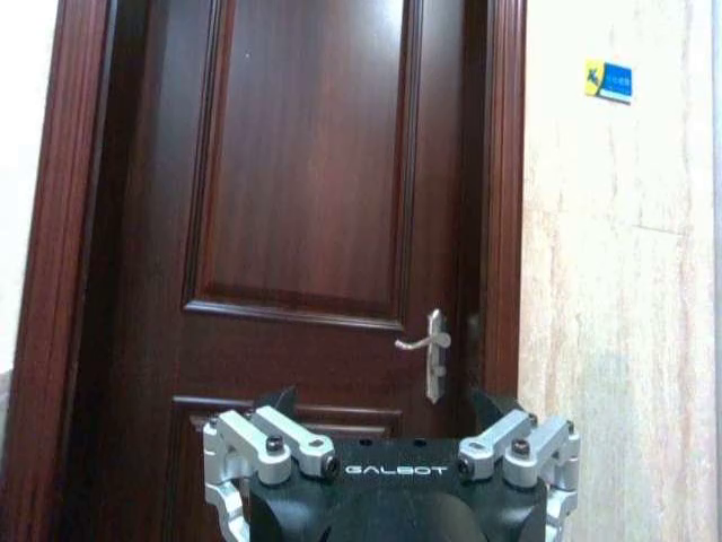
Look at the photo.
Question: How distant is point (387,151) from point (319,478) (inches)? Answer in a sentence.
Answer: The real-world distance between point (319,478) and point (387,151) is approximately 28.6 in.

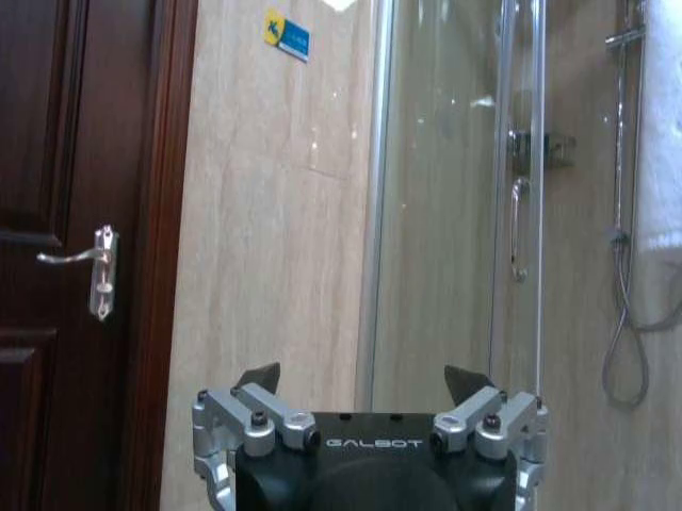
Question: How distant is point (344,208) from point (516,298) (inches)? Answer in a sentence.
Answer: The real-world distance between point (516,298) and point (344,208) is approximately 19.0 in.

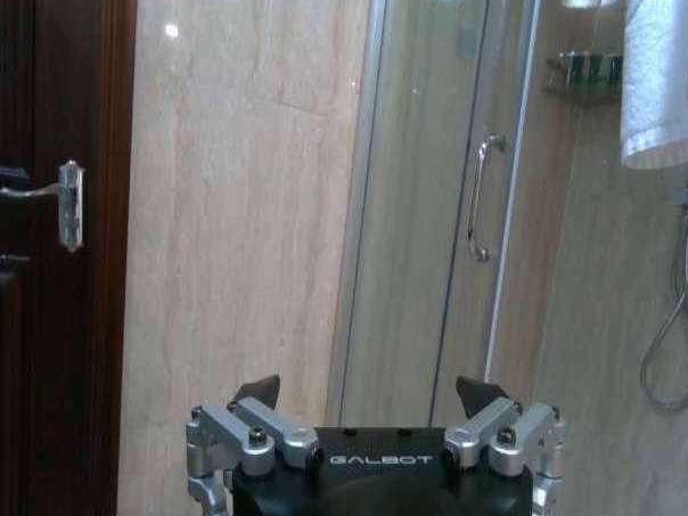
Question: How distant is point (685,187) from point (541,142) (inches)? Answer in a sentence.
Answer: The real-world distance between point (541,142) and point (685,187) is approximately 15.5 in.

